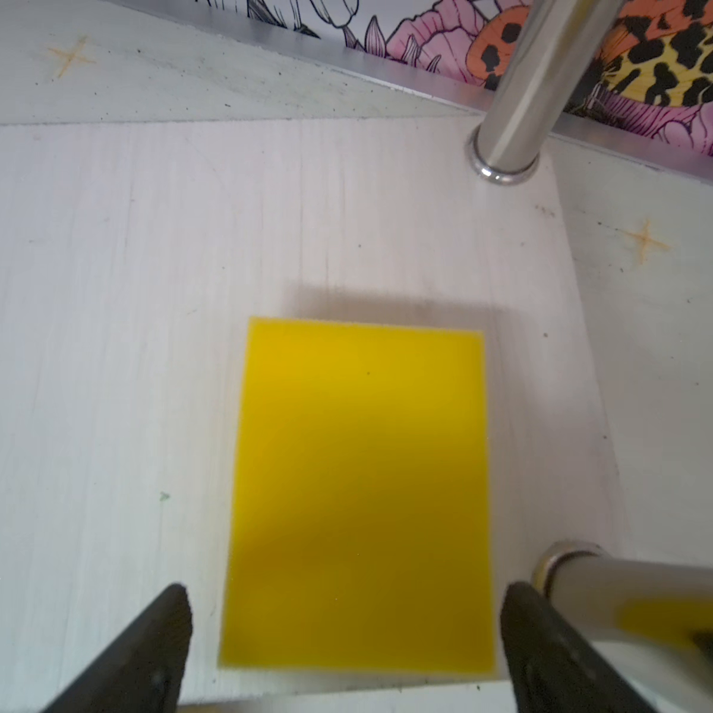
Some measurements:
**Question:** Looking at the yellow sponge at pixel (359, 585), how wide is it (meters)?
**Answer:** About 0.069 metres.

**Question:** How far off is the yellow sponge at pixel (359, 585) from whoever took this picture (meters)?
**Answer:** About 0.104 metres.

